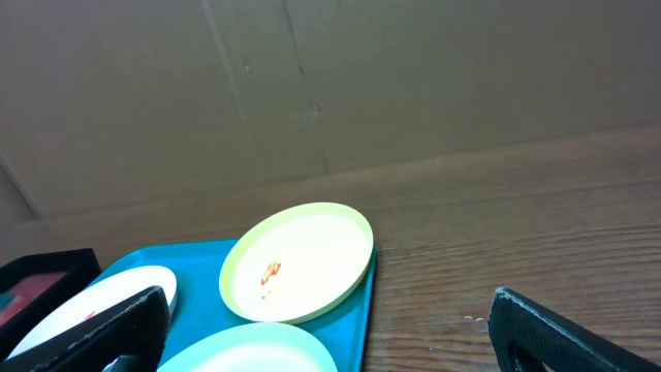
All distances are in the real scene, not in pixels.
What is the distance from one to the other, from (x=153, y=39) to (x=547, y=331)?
713 millimetres

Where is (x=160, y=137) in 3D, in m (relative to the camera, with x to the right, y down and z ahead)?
(-0.348, -0.097, 0.696)

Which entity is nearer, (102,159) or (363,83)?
(363,83)

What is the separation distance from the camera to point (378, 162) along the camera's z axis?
620 millimetres

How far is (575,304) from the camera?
0.27 metres

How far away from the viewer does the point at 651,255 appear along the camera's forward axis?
0.966ft

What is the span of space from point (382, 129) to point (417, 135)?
62 millimetres

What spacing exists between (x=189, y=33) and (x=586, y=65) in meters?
0.64

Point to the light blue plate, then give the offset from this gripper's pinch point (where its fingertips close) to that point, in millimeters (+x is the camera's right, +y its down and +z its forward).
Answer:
[253,349], offset (-67, 116, 210)

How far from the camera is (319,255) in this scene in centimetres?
40.6

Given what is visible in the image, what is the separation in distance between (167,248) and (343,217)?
292 millimetres

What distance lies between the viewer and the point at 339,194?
1.842 ft

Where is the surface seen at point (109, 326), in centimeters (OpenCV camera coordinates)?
(-4.7, 3.0, 7.1)

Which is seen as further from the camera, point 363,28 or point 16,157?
point 16,157

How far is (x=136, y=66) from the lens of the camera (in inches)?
25.06

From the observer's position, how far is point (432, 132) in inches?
22.61

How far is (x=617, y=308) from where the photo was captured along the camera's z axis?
0.26 metres
